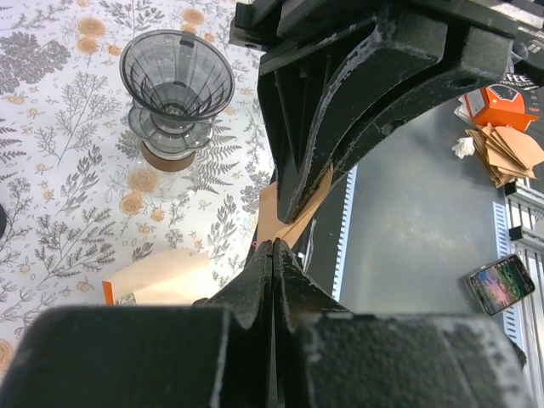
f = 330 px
* **farthest of the spot at pixel (359, 213) and the spot at pixel (393, 388):** the spot at pixel (359, 213)
* **the spot at pixel (493, 76) depth (from camera):** 0.101 m
* **the spot at pixel (87, 258)-to-spot at pixel (210, 220) depth gap:** 0.075 m
* **the spot at pixel (493, 76)–the spot at pixel (87, 258) distance:** 0.451 m
* **depth reading for the spot at pixel (9, 121):** 0.445 m
* **the spot at pixel (37, 20) distance from lens:** 0.517 m
* **dist the spot at pixel (210, 220) to the spot at pixel (359, 213):** 0.261 m
